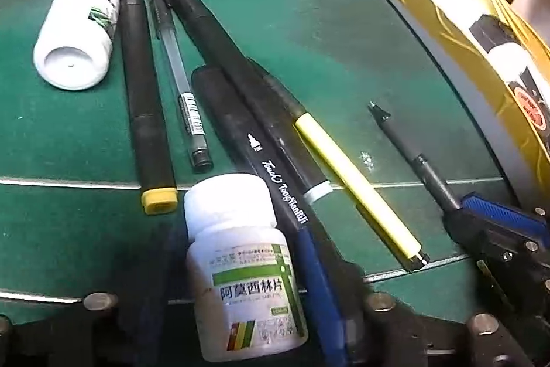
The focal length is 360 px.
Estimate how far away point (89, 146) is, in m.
0.144
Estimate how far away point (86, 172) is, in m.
0.137
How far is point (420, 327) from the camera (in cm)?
6.6
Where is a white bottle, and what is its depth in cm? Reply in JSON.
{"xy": [249, 312], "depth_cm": 9.6}
